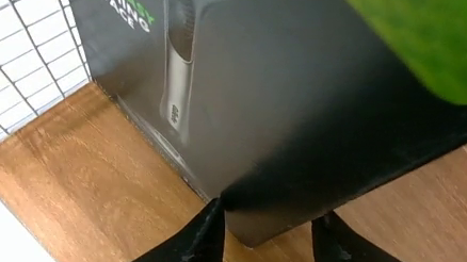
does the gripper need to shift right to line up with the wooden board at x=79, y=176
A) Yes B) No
B) No
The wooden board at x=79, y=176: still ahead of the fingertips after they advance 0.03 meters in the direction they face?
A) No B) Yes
A) No
